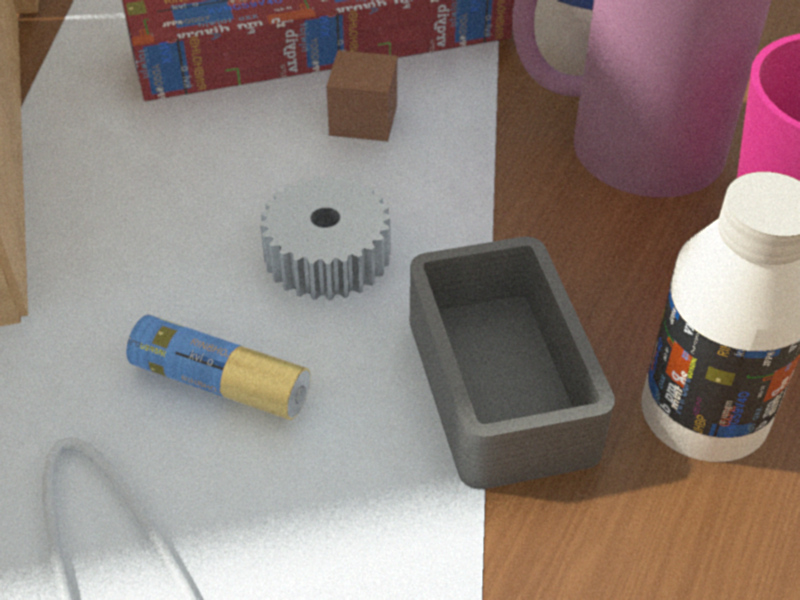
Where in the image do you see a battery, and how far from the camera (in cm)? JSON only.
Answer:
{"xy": [218, 366], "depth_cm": 42.8}

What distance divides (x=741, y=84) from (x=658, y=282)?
94 mm

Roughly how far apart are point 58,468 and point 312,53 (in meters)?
0.26

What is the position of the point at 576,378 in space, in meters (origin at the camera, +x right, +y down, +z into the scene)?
(0.066, 0.029, 0.425)

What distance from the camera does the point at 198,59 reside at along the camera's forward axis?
0.56 metres

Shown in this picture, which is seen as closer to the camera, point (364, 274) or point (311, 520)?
point (311, 520)

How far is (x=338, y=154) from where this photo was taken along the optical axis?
543 millimetres

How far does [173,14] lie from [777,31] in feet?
1.06

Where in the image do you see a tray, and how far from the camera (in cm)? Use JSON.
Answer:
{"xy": [507, 363], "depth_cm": 45.1}

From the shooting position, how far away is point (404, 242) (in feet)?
1.65

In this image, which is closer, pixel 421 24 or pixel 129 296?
pixel 129 296

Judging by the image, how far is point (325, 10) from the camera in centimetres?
56.5

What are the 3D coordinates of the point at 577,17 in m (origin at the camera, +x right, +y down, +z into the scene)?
(0.088, -0.140, 0.563)

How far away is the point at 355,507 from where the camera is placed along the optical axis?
1.341ft

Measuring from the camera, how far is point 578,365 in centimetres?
42.0

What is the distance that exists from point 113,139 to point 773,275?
12.86 inches

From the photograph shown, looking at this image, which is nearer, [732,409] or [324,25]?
[732,409]

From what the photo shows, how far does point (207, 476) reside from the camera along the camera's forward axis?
41.7 cm

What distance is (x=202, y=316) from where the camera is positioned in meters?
0.47
